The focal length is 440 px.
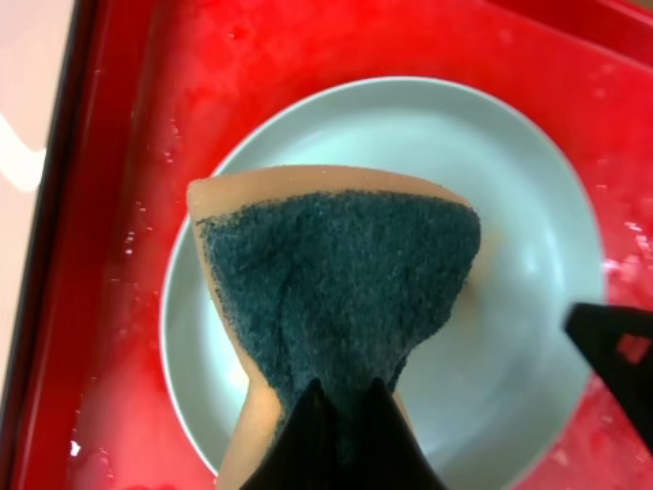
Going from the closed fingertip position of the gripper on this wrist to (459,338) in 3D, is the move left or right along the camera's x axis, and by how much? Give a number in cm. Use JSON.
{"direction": "right", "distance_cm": 5.7}

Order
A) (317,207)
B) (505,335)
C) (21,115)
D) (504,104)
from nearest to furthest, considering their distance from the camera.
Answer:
(317,207)
(21,115)
(504,104)
(505,335)

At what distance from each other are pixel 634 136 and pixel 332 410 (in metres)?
0.217

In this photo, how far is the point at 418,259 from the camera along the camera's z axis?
97 millimetres

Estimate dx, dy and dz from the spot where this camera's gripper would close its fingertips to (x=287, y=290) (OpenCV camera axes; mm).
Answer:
(-12, -24, -2)

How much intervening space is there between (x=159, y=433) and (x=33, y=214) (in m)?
0.095

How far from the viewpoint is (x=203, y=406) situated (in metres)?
0.171

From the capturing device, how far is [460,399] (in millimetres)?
205

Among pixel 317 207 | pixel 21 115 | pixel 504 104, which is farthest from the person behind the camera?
pixel 504 104

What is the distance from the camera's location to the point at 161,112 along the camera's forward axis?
0.165 metres

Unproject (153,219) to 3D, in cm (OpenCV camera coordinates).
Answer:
(-6.5, -0.9, 16.8)

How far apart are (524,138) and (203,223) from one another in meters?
0.150

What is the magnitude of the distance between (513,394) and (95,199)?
0.656 feet

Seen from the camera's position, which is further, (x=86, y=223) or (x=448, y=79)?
(x=448, y=79)

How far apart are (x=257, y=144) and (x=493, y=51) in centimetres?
11.3

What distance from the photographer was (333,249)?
0.092 m

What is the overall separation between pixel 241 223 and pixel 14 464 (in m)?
0.145

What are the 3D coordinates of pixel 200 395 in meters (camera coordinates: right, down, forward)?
(-0.048, 0.057, 0.171)

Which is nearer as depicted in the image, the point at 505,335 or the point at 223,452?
the point at 223,452

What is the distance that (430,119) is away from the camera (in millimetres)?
183

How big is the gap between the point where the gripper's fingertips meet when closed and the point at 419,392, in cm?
11.7

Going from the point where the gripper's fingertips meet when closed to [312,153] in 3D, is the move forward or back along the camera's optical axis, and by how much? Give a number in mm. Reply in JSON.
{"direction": "forward", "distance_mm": 81}

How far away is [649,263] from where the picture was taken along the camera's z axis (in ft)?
0.729

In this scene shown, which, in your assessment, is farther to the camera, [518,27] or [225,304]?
[518,27]

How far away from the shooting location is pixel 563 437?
0.221 m

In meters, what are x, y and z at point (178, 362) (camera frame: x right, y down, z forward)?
(-0.055, 0.044, 0.167)

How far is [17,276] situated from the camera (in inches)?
6.19
